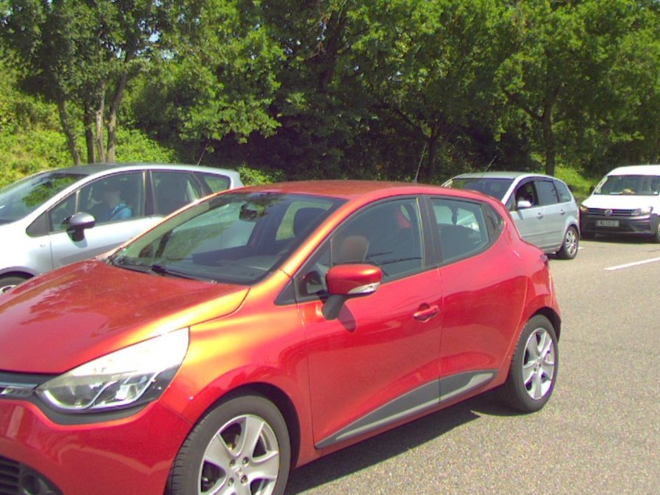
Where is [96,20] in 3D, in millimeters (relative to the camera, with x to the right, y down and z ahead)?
(-4487, -4214, 12723)

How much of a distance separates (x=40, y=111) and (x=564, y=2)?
1870cm

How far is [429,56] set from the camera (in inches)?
1126

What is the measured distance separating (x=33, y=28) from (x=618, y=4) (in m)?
18.7

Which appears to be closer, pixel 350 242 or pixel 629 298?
pixel 350 242

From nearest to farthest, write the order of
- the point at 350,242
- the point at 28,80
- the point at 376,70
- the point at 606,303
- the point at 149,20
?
the point at 350,242 → the point at 606,303 → the point at 28,80 → the point at 149,20 → the point at 376,70

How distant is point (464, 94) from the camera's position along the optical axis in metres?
30.2

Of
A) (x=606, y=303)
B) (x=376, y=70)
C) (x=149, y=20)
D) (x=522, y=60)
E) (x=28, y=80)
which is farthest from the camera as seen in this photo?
(x=376, y=70)

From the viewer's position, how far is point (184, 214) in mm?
4266

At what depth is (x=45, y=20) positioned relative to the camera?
10.8m

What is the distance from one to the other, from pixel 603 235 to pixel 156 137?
1656cm

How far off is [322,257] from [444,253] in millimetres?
879

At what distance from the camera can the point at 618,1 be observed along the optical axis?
72.1ft

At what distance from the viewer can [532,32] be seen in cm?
2316

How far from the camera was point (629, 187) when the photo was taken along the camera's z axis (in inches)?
719

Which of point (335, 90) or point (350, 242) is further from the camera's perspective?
point (335, 90)

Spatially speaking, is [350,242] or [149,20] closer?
[350,242]

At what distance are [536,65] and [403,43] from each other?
483 centimetres

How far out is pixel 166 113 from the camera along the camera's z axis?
27000 mm

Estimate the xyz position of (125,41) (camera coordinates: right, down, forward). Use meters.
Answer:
(-3.81, -3.69, 12.39)

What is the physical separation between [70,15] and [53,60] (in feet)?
3.15

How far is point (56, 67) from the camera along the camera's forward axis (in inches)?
449

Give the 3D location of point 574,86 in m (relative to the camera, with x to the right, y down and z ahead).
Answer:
(8.94, -5.84, 27.23)
